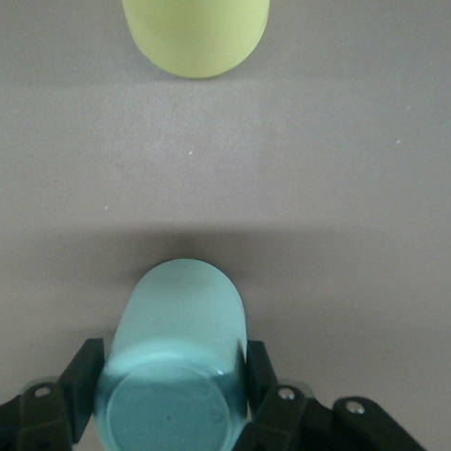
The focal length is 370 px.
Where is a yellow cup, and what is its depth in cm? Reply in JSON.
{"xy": [192, 38], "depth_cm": 15.7}
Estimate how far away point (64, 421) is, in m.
0.10
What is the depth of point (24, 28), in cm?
19.4
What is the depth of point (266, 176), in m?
0.20
